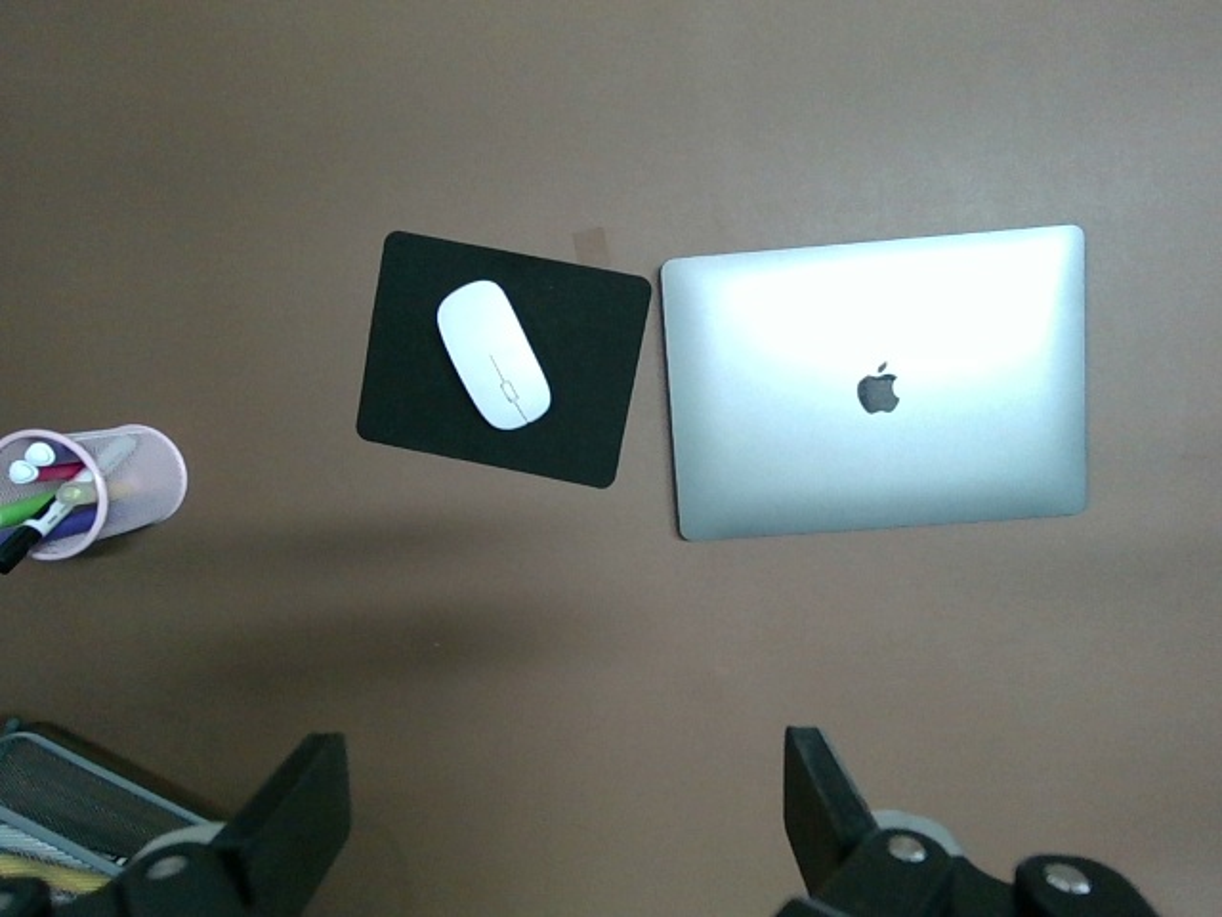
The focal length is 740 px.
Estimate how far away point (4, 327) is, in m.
0.58
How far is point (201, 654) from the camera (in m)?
0.61
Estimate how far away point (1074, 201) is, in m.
0.52
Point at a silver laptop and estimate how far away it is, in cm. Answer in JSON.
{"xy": [867, 383], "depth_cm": 54.3}
